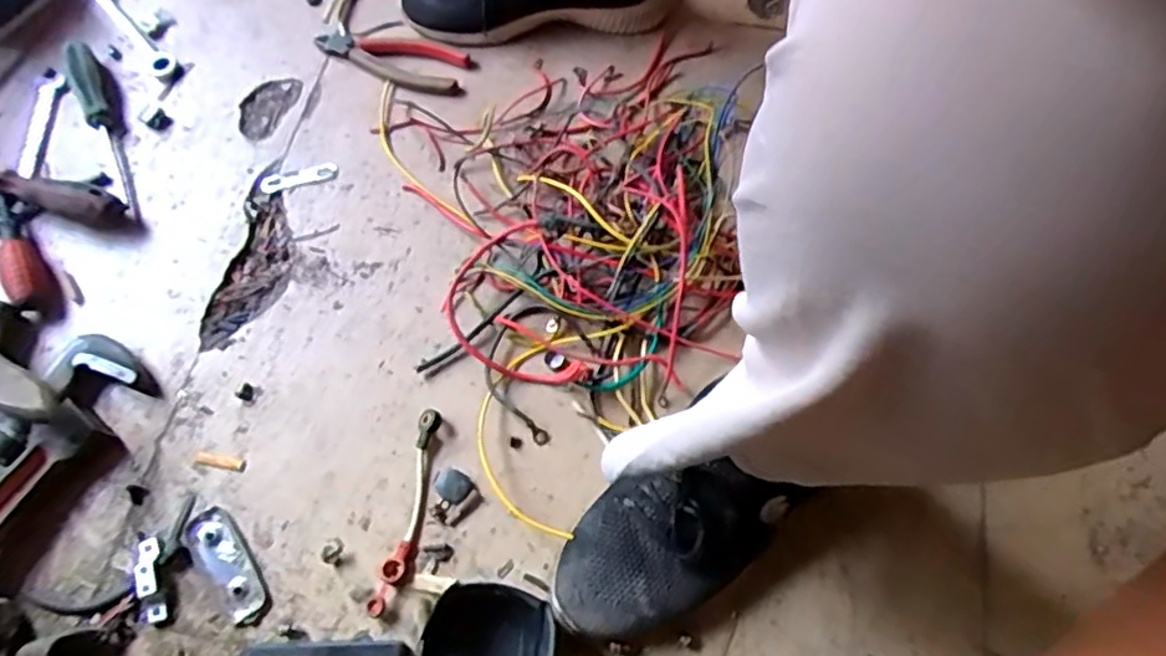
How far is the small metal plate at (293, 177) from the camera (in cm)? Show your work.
Opposite edges: (257, 189), (338, 168)
Real size across the line of sight ~ 7.4 cm
Apparent size = sqrt((338 - 257)**2 + (189 - 168)**2) = 84 px
Focal length ~ 730 px
Depth = focal length * real size / apparent size = 730 * 7.4 / 84 = 64.3 cm
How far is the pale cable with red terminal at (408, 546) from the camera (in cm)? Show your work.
Opposite edges: (438, 411), (380, 619)
Real size across the line of sight ~ 15.2 cm
Apparent size = sqrt((438 - 380)**2 + (619 - 411)**2) = 216 px
Depth = focal length * real size / apparent size = 730 * 15.2 / 216 = 51.4 cm
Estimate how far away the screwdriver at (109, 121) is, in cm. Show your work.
Opposite edges: (64, 59), (141, 218)
Real size across the line of sight ~ 15.7 cm
Apparent size = sqrt((141 - 64)**2 + (218 - 59)**2) = 177 px
Depth = focal length * real size / apparent size = 730 * 15.7 / 177 = 64.8 cm
